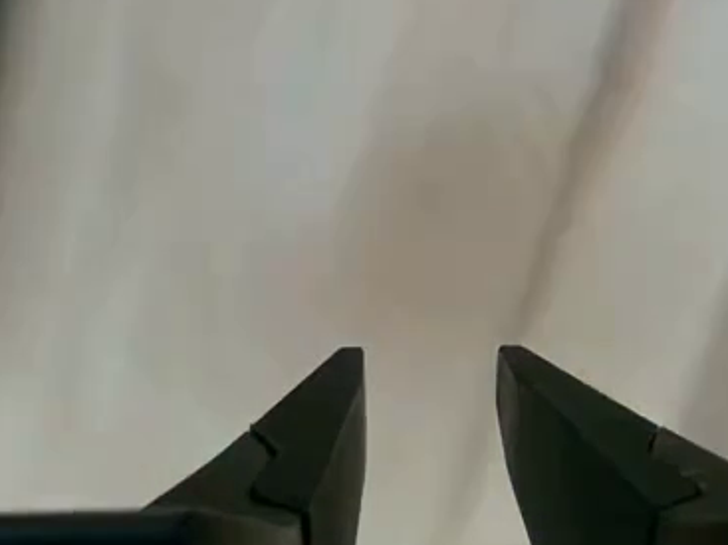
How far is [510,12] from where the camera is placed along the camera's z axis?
5.98 inches

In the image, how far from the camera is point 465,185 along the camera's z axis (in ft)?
0.522

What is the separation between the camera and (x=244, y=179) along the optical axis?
16.4cm

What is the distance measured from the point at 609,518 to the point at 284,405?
40mm

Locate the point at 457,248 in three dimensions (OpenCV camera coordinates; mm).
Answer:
(23, -6, 162)

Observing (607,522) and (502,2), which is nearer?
(607,522)

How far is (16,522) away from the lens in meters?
0.035

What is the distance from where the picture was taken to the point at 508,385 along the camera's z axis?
0.320 feet

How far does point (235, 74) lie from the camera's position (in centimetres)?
16.0

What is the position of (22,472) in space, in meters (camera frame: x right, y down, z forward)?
(-0.097, 0.057, 0.184)

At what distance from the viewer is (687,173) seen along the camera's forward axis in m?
0.154

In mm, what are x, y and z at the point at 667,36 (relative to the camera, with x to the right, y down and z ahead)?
(72, -56, 149)

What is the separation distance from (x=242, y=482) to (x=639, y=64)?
137 mm

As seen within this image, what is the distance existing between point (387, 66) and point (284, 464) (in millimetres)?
115

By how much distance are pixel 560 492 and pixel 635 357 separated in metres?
0.094

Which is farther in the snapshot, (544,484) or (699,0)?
(699,0)

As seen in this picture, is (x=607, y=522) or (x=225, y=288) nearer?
(x=607, y=522)

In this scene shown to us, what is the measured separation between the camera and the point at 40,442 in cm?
18.2

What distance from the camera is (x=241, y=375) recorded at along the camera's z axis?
0.173 m

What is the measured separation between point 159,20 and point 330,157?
55 millimetres

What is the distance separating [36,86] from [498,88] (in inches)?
4.68
